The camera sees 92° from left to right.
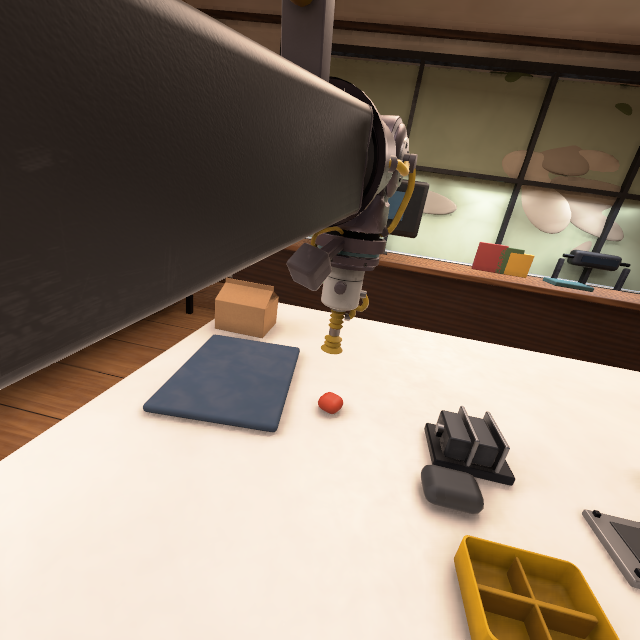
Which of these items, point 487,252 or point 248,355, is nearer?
point 248,355

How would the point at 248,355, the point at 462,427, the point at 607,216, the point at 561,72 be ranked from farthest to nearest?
the point at 607,216 > the point at 561,72 > the point at 248,355 > the point at 462,427

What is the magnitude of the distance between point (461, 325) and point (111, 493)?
2529 mm

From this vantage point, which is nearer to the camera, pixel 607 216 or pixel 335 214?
pixel 335 214

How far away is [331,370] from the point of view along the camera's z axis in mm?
768

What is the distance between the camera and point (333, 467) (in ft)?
1.592

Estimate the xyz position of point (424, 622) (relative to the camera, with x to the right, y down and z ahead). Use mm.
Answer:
(108, 311, 316)

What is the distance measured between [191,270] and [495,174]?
12.239 feet

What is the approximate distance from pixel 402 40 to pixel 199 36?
381.6 centimetres

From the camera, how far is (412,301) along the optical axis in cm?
248.7

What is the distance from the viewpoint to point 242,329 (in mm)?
882

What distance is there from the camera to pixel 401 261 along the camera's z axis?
2454mm

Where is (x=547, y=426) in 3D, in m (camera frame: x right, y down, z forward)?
(0.500, 0.234, 0.674)

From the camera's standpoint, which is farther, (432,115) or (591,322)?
(432,115)

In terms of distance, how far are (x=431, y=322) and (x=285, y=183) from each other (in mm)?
2586

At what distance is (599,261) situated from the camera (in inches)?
116.99

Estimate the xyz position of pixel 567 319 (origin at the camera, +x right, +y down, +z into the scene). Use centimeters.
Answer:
(188.2, -0.4, 233.2)

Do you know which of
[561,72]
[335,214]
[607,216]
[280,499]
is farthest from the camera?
[607,216]

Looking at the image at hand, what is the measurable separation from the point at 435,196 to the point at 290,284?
5.997 ft

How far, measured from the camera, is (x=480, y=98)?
2.856m

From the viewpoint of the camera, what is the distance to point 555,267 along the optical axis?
10.229 ft

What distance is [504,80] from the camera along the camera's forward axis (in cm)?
278.4

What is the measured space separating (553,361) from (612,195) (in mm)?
2990
